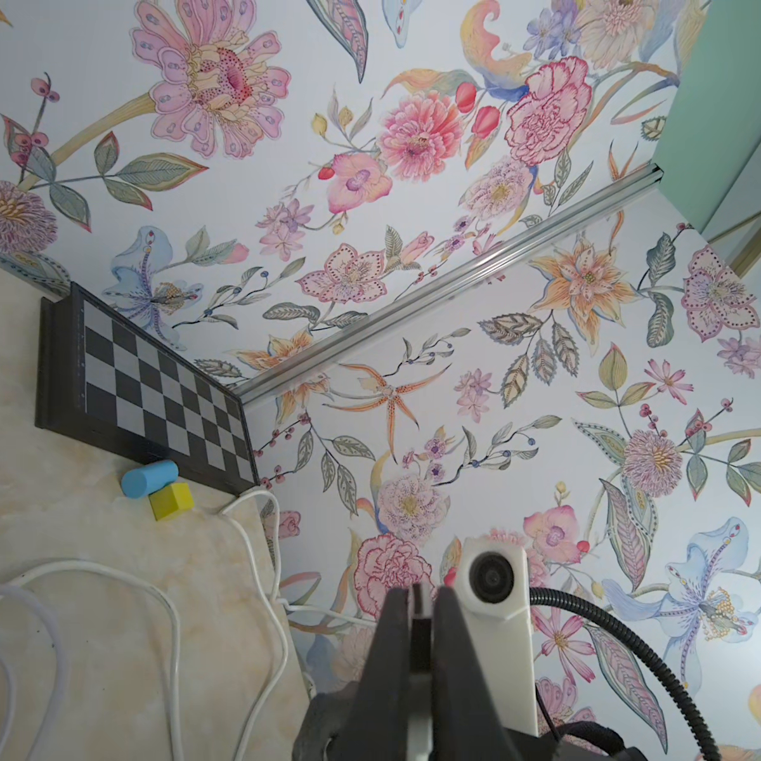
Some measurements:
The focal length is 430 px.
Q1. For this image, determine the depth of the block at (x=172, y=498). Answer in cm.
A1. Estimated at 48.2 centimetres.

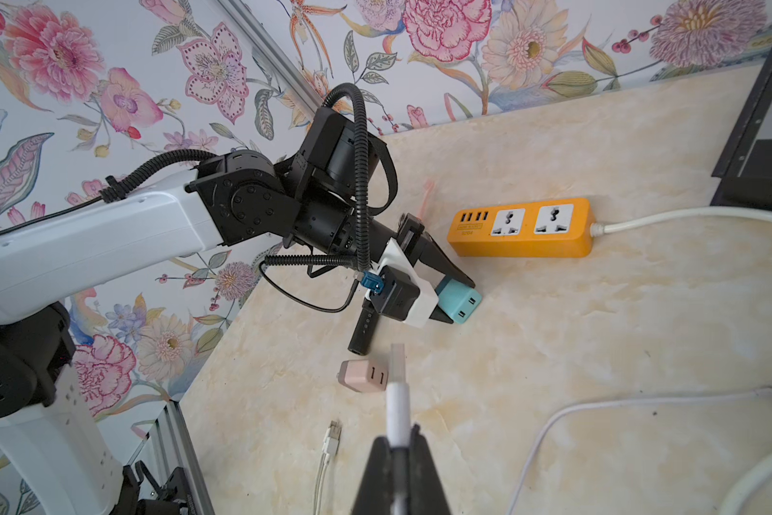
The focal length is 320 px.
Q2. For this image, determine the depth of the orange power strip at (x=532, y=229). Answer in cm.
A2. Estimated at 34.6 centimetres.

